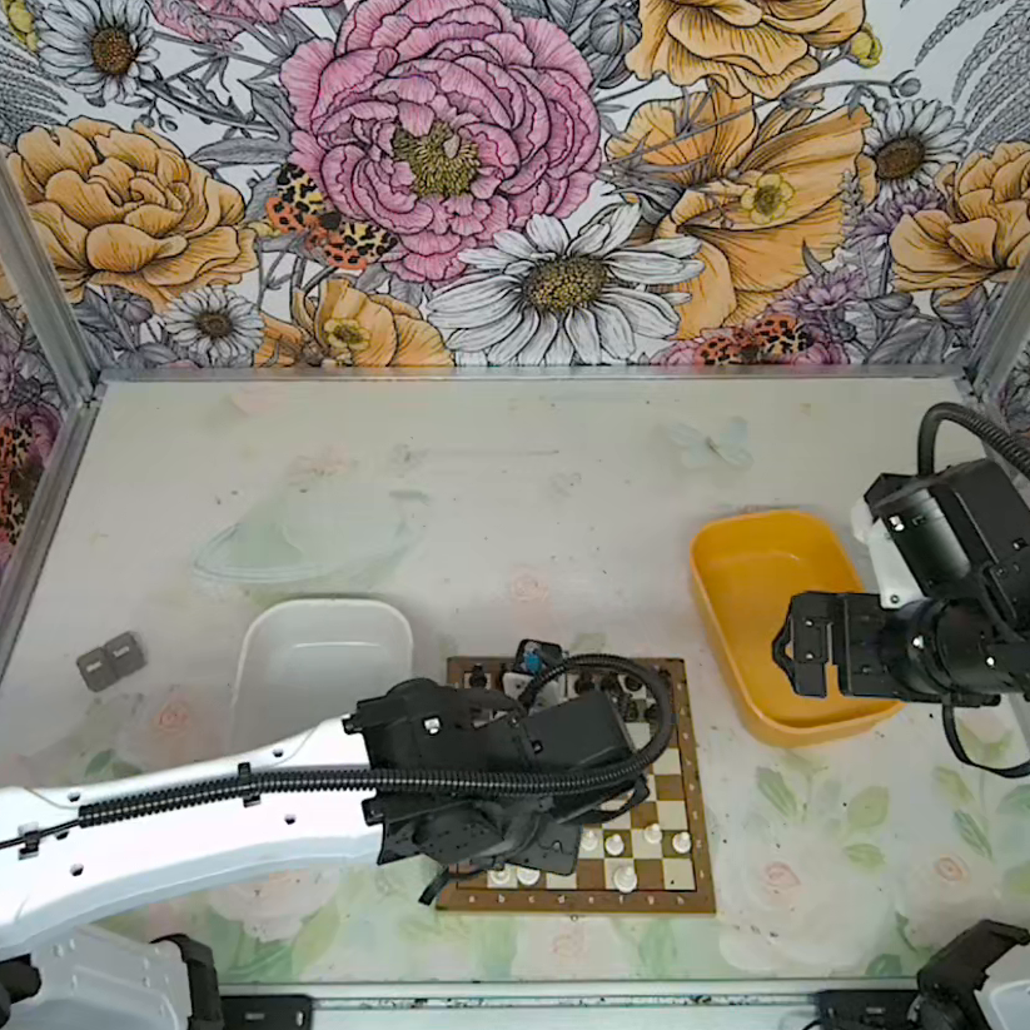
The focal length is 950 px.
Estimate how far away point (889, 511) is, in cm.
53.3
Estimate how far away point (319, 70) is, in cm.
98.0
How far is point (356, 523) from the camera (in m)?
1.100
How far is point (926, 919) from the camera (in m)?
0.818
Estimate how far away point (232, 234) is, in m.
1.123
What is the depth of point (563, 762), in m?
0.521
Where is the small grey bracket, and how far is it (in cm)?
(123, 655), 96.0 cm
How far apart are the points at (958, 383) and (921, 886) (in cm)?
68.7
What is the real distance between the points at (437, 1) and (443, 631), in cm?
63.5
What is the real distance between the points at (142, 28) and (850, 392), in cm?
94.0
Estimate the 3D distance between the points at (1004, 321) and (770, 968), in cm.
84.2
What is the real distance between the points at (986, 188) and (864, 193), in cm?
14.1
